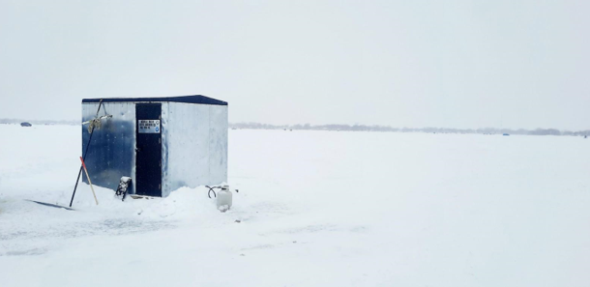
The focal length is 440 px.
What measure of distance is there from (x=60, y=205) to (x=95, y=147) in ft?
7.14

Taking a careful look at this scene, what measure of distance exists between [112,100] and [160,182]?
121 inches

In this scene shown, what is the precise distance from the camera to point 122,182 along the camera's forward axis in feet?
40.5

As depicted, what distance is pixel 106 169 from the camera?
1298 centimetres

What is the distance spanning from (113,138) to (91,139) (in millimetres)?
1239

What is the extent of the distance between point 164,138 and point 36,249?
4541mm

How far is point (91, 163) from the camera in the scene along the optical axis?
1344 centimetres

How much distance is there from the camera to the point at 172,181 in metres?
12.0

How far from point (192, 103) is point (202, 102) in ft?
1.31

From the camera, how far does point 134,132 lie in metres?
12.4

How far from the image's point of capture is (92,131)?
13.0m

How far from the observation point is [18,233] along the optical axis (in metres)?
9.16

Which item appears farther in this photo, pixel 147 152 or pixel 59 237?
pixel 147 152

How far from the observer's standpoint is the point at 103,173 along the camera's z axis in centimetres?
1305

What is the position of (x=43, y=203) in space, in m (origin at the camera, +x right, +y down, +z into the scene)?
(-6.79, 1.61, 11.87)

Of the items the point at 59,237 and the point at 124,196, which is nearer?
the point at 59,237

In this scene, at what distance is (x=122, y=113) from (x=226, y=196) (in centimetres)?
407

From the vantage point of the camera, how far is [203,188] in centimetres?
1241

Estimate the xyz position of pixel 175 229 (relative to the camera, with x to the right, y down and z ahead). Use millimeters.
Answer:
(-2639, 1902, 9734)

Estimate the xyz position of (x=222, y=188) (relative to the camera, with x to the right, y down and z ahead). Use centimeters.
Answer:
(-190, 120, 1159)
